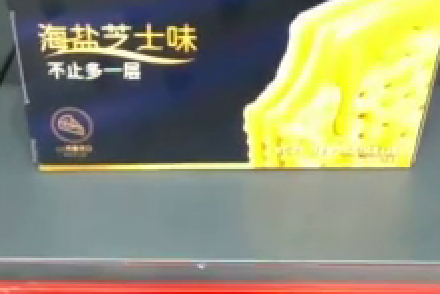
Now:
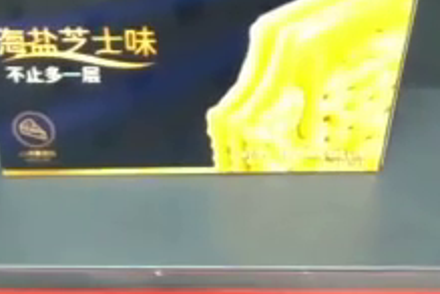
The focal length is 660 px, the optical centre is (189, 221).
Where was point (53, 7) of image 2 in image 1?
[95, 4]
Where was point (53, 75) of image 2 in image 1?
[93, 71]
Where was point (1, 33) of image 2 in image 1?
[44, 29]
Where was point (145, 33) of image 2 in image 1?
[187, 30]
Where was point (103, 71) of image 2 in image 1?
[143, 67]
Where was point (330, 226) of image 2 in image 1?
[367, 221]
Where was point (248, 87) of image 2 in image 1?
[286, 84]
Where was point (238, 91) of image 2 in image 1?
[276, 88]
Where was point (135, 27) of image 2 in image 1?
[177, 24]
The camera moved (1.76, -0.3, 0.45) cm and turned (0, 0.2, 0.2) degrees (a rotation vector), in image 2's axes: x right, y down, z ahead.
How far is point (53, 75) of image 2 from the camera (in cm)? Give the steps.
Match in image 1: (93, 71)
Lens distortion: small
Corrected for the turn = (93, 71) rotated by (0, -0.2, -0.2) degrees = (90, 71)
Shift in x = 90 - 53 = 37 px
Pixels from centre = 90 - 189 = -99 px
Depth = (focal length · move right - pixels from centre · move ahead) / shift = (660 · 1.76 - (-99) · 0.45) / 37 = (1161.6 - (-44.55)) / 37 = 1206.15 / 37 = 32.6 cm
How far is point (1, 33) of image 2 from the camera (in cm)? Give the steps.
Match in image 1: (44, 29)
Lens distortion: small
Corrected for the turn = (44, 29) rotated by (0, -0.2, -0.2) degrees = (41, 29)
Shift in x = 41 - 1 = 40 px
Pixels from centre = 41 - 189 = -148 px
Depth = (focal length · move right - pixels from centre · move ahead) / shift = (660 · 1.76 - (-148) · 0.45) / 40 = (1161.6 - (-66.6)) / 40 = 1228.2 / 40 = 30.7 cm
